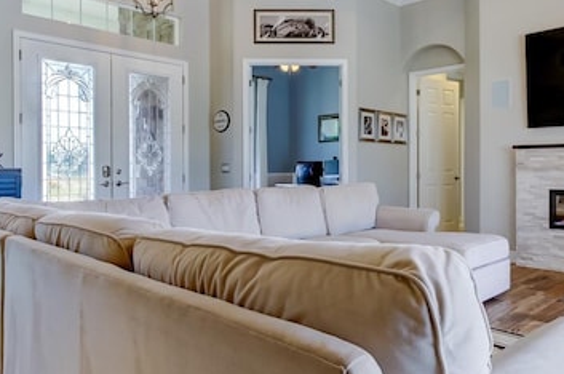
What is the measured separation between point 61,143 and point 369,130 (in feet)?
10.9

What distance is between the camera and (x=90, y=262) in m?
1.19

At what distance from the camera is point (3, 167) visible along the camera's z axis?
424 cm

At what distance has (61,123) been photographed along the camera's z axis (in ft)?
15.1

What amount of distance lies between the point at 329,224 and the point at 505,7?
121 inches

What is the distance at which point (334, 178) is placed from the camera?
7.41 metres

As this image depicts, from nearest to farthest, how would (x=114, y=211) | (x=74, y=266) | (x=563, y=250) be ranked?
(x=74, y=266) < (x=114, y=211) < (x=563, y=250)

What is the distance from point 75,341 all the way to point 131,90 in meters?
4.30

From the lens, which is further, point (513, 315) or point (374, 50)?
point (374, 50)

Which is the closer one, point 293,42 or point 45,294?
point 45,294

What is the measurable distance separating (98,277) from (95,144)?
4023 mm

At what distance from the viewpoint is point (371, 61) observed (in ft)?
18.2

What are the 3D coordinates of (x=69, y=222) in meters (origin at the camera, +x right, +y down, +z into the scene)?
(-0.62, 0.10, 1.44)

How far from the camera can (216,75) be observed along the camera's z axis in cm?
555

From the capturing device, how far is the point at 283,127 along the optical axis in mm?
8387

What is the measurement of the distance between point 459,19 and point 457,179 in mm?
2402

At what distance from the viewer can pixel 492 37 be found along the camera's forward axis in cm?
475

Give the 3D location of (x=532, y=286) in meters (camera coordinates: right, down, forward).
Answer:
(2.06, 0.81, 3.78)

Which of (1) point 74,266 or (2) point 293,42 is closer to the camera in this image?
(1) point 74,266

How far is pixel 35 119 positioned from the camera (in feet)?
14.6

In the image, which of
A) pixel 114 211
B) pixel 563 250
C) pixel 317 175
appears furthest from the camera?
pixel 317 175

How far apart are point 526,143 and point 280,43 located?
2839 mm

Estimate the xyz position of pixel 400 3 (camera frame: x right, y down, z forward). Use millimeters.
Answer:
(1539, -2376, 5858)
